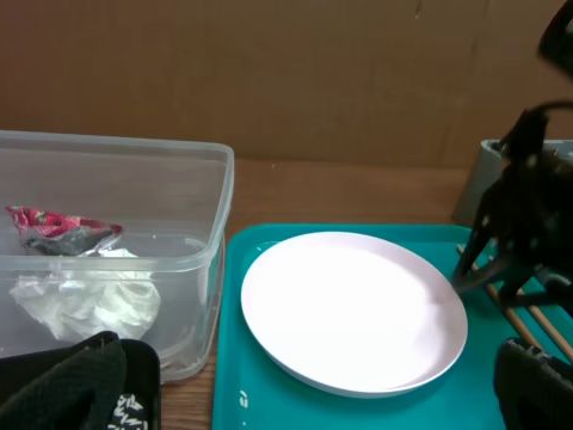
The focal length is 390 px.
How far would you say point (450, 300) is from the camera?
329mm

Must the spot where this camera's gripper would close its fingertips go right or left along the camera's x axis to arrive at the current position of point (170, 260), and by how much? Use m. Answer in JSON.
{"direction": "left", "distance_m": 0.070}

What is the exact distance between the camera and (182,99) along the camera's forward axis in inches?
22.46

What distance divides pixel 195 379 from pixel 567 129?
2.220 ft

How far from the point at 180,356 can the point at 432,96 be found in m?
0.50

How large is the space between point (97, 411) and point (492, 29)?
24.78 inches

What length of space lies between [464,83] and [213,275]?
1.650 feet

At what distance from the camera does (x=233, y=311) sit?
0.32 meters

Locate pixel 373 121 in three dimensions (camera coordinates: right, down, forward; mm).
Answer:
(134, -144, 591)

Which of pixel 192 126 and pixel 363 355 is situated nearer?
pixel 363 355

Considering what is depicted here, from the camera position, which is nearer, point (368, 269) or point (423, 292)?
point (423, 292)

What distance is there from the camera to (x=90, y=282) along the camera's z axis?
0.761 ft

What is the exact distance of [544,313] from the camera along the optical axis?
339 mm

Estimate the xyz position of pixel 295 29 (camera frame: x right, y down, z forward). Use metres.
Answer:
(0.013, -0.250, 0.522)

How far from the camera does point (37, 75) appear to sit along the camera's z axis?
55.3 centimetres

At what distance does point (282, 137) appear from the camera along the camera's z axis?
0.60m

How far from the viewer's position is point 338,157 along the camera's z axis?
62.1cm

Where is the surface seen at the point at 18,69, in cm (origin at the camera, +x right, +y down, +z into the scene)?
(-36.4, -19.8, 54.9)

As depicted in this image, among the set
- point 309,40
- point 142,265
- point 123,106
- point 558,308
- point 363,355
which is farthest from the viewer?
point 123,106

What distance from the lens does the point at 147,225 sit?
1.327 ft

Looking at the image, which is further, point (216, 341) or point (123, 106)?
point (123, 106)

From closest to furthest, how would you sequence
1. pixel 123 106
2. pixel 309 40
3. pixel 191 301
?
1. pixel 191 301
2. pixel 309 40
3. pixel 123 106

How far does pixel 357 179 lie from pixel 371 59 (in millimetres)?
172

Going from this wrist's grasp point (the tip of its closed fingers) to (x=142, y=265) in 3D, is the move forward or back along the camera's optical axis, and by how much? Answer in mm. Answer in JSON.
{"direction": "forward", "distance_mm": 125}

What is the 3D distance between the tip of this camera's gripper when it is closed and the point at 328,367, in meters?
0.20

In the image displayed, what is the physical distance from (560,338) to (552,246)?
15.4 cm

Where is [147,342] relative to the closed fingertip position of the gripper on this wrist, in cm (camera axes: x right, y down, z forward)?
(-9.6, 4.9, 16.4)
